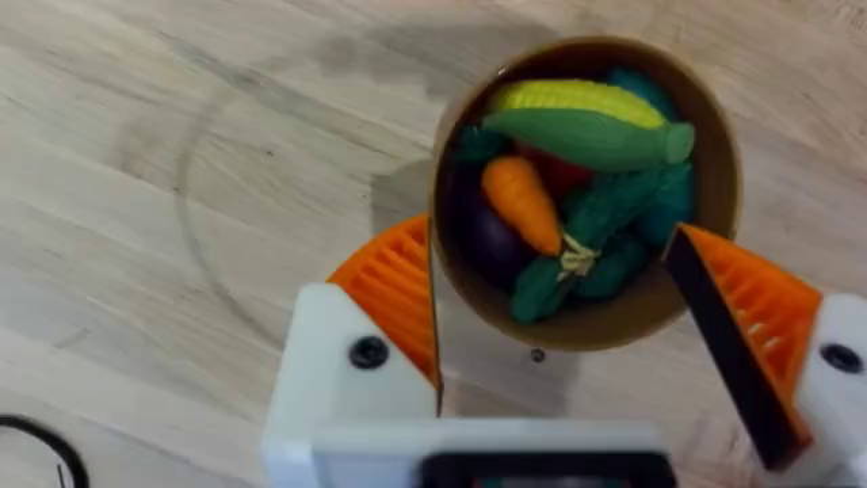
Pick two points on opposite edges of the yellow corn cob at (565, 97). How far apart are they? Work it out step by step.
Physical size ~ 6.4 cm
Endpoints: (502, 90), (655, 108)
Apparent size = sqrt((655 - 502)**2 + (108 - 90)**2) = 154 px
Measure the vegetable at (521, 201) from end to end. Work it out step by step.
Physical size ~ 5.1 cm
Endpoints: (497, 159), (551, 255)
Apparent size = sqrt((551 - 497)**2 + (255 - 159)**2) = 110 px
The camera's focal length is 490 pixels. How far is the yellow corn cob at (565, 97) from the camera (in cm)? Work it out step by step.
Depth = focal length * physical size / apparent size = 490 * 6.4 / 154 = 20.4 cm
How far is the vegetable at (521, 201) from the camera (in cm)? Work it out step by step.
Depth = focal length * physical size / apparent size = 490 * 5.1 / 110 = 22.7 cm
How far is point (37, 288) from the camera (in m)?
0.336
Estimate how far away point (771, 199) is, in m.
0.320
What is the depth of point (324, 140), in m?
0.323
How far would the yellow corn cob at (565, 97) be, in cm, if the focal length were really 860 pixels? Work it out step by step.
Depth = focal length * physical size / apparent size = 860 * 6.4 / 154 = 35.7 cm
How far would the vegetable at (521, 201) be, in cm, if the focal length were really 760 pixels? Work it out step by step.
Depth = focal length * physical size / apparent size = 760 * 5.1 / 110 = 35.2 cm
